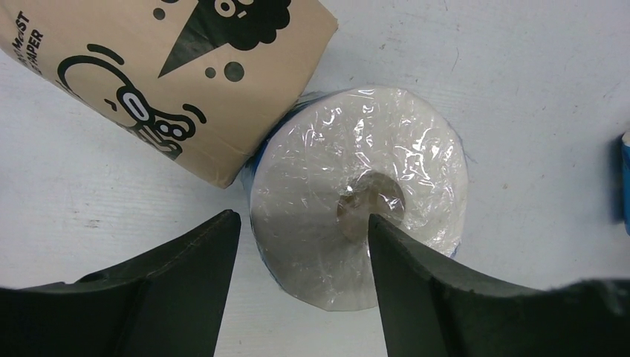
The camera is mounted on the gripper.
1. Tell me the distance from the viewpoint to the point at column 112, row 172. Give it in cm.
21.4
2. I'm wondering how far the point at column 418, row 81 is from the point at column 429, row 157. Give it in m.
0.127
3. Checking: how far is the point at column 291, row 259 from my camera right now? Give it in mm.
145
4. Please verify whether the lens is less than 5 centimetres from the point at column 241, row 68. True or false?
False
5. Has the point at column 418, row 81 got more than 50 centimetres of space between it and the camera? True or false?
False
